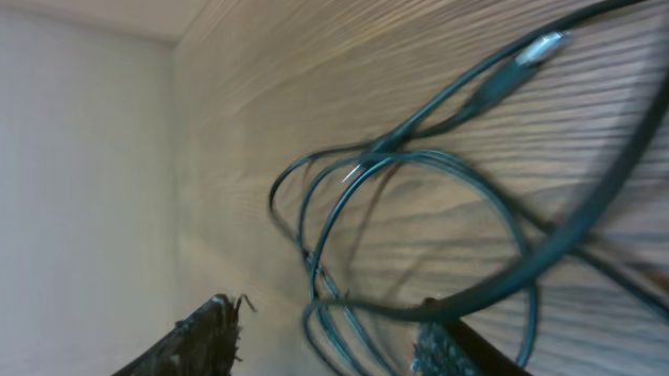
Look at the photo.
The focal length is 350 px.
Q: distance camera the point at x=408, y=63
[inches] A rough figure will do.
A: About 8 in.
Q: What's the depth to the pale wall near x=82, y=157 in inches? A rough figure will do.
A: About 26 in.
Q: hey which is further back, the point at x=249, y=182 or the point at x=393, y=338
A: The point at x=249, y=182.
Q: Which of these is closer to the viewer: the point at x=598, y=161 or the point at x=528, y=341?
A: The point at x=598, y=161.
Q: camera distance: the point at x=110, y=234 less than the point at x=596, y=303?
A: No.
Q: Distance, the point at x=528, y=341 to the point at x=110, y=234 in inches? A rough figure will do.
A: About 30 in.
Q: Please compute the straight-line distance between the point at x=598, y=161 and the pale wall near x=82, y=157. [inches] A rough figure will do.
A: About 31 in.
